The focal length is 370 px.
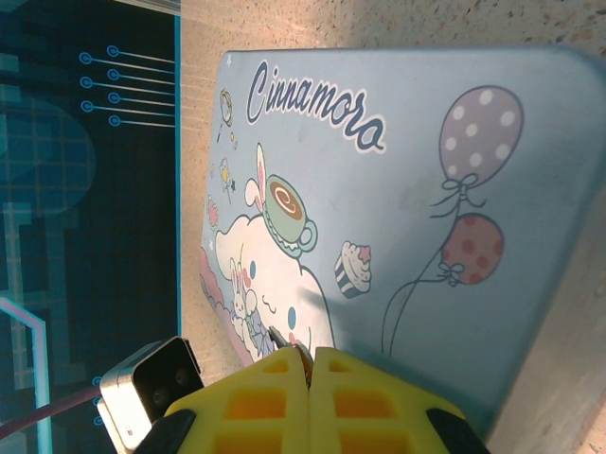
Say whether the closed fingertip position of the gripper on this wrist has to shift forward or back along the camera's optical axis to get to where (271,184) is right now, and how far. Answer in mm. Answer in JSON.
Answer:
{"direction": "forward", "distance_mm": 38}

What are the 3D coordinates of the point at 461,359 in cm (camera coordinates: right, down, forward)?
(2.9, 2.4, 6.8)

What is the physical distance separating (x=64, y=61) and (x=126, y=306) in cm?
40.9

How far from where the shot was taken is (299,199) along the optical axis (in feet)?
0.378

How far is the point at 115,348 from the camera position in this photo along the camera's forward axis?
0.648m

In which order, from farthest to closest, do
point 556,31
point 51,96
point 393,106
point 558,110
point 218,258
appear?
point 51,96
point 218,258
point 556,31
point 393,106
point 558,110

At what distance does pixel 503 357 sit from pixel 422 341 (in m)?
0.017

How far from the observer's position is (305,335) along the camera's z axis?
0.115 m

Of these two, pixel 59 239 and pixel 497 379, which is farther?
pixel 59 239

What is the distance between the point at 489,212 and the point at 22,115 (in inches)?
26.91

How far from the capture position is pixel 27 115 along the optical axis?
550mm

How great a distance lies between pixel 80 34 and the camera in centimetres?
57.1

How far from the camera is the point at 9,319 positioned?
0.567 meters

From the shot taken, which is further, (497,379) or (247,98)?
(247,98)

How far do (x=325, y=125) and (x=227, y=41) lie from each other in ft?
1.130

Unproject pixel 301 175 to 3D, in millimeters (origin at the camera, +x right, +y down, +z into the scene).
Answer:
(-1, -17, 114)

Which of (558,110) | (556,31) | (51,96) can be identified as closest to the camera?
(558,110)

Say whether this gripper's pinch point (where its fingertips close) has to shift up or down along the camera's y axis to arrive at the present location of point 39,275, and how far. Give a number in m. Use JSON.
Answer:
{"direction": "down", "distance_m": 0.036}

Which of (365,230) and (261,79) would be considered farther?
(261,79)

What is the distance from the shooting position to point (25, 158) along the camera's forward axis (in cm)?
55.4

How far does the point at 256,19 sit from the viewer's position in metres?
0.325

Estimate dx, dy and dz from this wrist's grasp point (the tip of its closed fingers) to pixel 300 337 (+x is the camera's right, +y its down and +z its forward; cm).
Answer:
(-0.3, -0.1, 2.5)

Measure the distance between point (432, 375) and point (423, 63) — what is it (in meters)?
0.063

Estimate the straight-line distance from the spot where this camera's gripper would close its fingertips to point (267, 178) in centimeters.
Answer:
6.9

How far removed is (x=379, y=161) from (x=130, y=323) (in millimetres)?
683

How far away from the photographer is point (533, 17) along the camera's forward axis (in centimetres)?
12.5

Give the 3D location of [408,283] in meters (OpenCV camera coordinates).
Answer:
(0.022, 0.011, 0.078)
